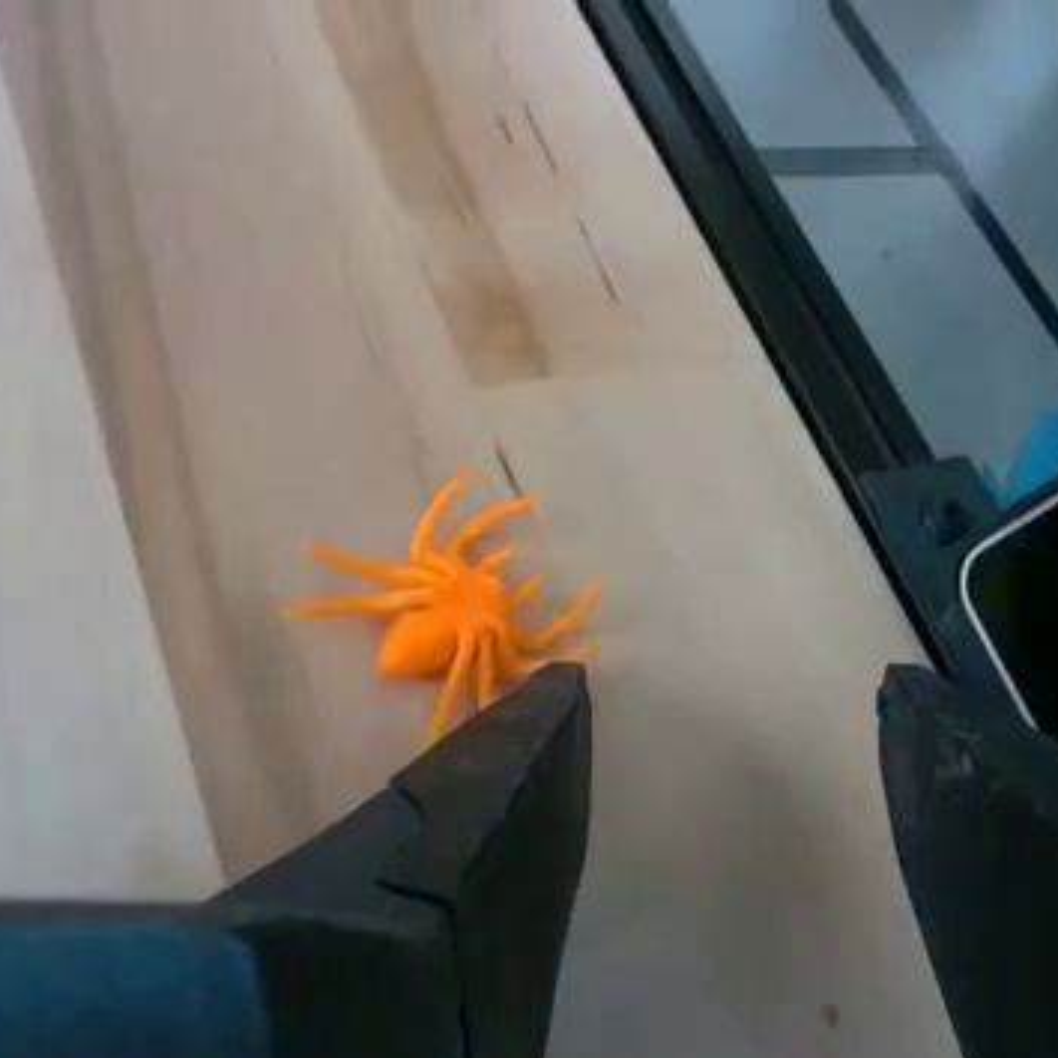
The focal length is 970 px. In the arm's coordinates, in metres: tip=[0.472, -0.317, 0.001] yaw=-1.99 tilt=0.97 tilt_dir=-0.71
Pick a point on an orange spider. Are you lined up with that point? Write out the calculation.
Orange spider: pixel (449, 611)
Where the gripper would land if lowered vertically: (708, 743)
Gap right in the picture: about -0.034 m
Gap up in the picture: about 0.010 m
Picture right, in the arm's axes = (cos(yaw), sin(yaw)) = (cos(-1.99), sin(-1.99)) = (-0.407, -0.913)
Picture up, in the arm's axes = (-sin(yaw), cos(yaw)) = (0.913, -0.407)
Move = gap right * picture right + gap up * picture up = -0.034 * (-0.407, -0.913) + 0.010 * (0.913, -0.407) = (0.023, 0.027) m
Goal = tip + move = (0.472, -0.317) + (0.023, 0.027) = (0.495, -0.290) m
Length of the move = sqrt(0.023^2 + 0.027^2) = 0.035 m
Lined up (within 0.02 m)? 0.035 >= 0.02, so no
